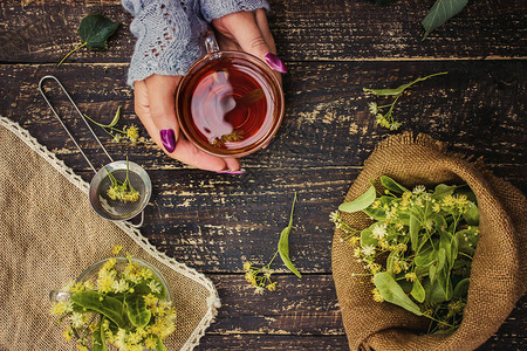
The green leaf at (286,243) appears at a camera distance of 50.5 cm.
The range from the camera to the bunch of linden flowers at (417,247) is 48.5 cm.
The Euclidean distance from the green leaf at (286,243) to the bunch of linden flowers at (417,247) measures 11.3 cm.
From the viewpoint of this photo, the glass cup of tea is 48.9 cm away.
The strainer handle at (63,124) lies at roughly 54.5 cm from the camera.
The distance separating the metal tea strainer at (104,179) and the glass cup of tea at (228,102) is roughly 14.5 cm.
